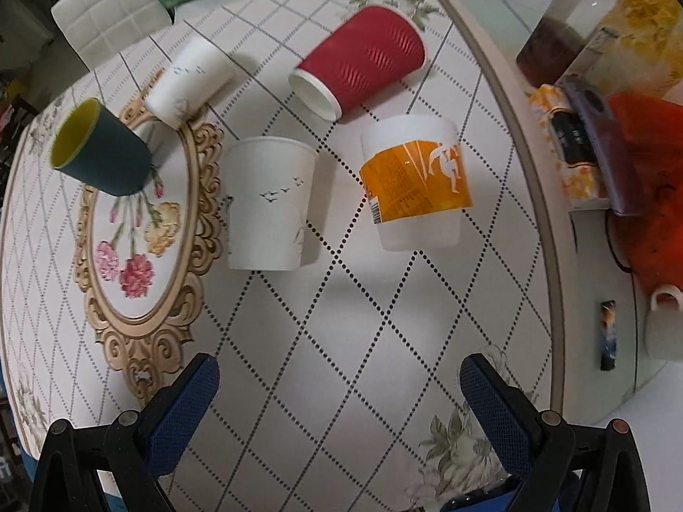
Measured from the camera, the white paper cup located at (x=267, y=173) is 23.3cm away.
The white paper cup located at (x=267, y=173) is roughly 7.5cm across.
